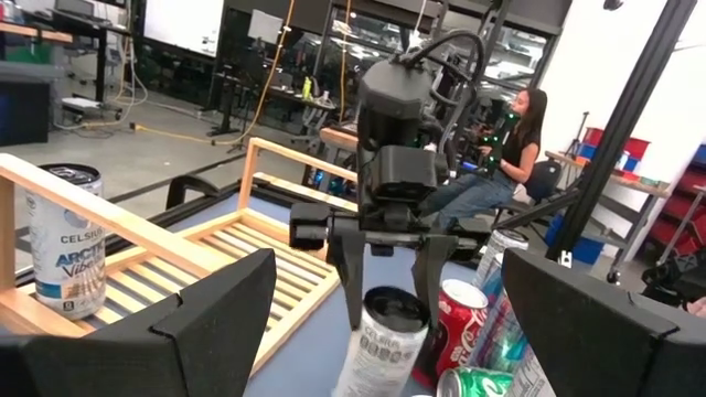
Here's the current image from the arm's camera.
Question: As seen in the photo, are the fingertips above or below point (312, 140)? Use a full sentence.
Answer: In the photo, the fingertips are below point (312, 140).

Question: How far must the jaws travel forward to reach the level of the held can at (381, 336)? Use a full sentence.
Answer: Moving straight along its axis, the tool tip reaches the level of the held can at (381, 336) after 11.6 centimeters.

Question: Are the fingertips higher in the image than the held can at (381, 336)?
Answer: Yes.

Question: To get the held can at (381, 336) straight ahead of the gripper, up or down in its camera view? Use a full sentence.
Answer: To point straight at the held can at (381, 336), the robot's hand shifts in its camera picture down.

